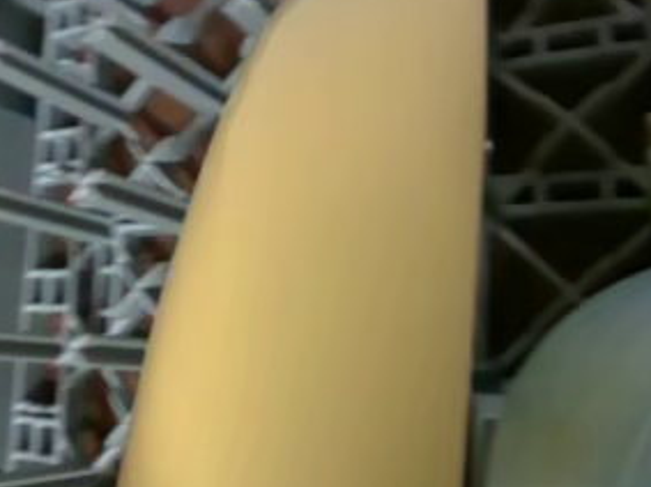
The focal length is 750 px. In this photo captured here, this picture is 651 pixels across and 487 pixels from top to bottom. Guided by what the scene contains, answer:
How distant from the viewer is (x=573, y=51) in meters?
0.257

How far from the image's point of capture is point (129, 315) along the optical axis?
0.304 meters

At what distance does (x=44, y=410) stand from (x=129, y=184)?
0.420ft

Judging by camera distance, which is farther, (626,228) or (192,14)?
(192,14)

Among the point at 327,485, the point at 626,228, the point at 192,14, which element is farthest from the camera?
the point at 192,14

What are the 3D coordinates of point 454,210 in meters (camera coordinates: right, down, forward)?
(0.012, -0.003, 0.076)

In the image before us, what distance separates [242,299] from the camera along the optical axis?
74 mm

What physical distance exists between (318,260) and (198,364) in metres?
0.015

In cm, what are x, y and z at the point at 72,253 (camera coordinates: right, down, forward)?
(-11.4, 0.5, 32.2)

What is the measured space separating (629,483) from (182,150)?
0.716 feet

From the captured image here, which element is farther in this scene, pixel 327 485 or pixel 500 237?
pixel 500 237

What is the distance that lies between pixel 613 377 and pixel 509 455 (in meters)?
0.027

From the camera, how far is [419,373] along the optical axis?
7.0 centimetres

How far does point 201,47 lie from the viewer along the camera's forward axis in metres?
0.322

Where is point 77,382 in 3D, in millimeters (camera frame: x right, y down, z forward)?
(-108, 61, 313)

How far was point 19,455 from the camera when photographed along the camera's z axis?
12.18 inches

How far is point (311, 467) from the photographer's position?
0.221 feet

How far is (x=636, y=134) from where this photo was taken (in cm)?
25.2

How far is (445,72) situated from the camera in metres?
0.082

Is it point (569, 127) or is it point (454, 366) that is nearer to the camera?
point (454, 366)

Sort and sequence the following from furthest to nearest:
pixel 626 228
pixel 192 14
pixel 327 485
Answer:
pixel 192 14, pixel 626 228, pixel 327 485

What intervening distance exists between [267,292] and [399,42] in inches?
1.24
